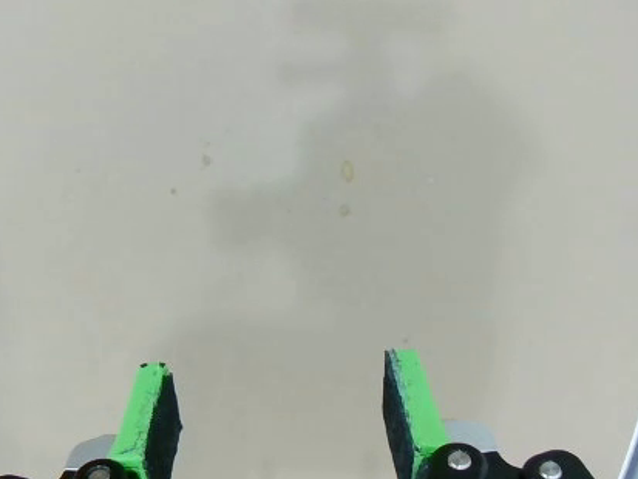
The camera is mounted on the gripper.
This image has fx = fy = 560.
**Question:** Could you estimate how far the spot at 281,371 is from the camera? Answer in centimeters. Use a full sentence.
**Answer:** From the viewpoint of this photo, the spot at 281,371 is 34.2 cm away.

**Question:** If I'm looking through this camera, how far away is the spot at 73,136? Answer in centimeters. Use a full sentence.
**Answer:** In this image, the depth of the spot at 73,136 is roughly 29.8 cm.

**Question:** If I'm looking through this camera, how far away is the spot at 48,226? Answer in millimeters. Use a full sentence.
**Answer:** The estimated depth of the spot at 48,226 from the camera is 312 mm.

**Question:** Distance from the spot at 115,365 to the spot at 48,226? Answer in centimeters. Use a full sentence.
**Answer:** The vector from the spot at 48,226 to the spot at 115,365 has a length of 10.0 cm.

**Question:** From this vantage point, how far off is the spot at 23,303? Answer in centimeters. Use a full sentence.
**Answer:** The spot at 23,303 lies at roughly 32.7 cm from the camera.

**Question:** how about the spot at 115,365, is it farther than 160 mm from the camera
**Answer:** yep

